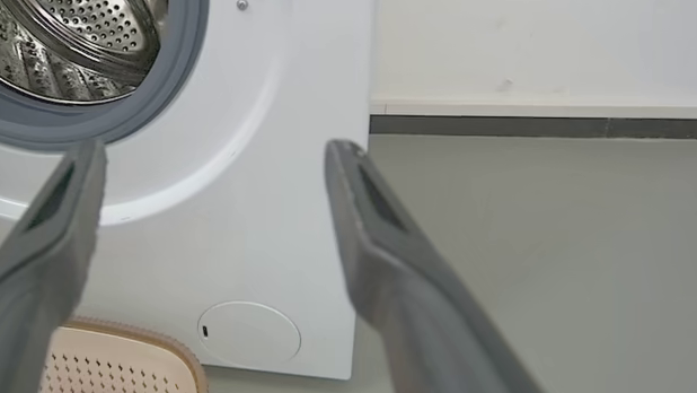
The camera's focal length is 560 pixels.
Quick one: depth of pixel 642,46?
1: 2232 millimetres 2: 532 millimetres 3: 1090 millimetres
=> 3
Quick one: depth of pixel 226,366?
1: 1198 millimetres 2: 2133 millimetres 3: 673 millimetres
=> 3
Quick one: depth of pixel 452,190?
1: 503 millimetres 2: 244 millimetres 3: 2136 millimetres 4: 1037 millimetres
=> 4
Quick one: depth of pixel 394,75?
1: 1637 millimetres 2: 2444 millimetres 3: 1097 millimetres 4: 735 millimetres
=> 3
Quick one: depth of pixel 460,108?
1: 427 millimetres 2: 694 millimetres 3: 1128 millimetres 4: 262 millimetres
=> 3
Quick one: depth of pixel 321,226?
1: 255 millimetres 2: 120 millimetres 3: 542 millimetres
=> 3
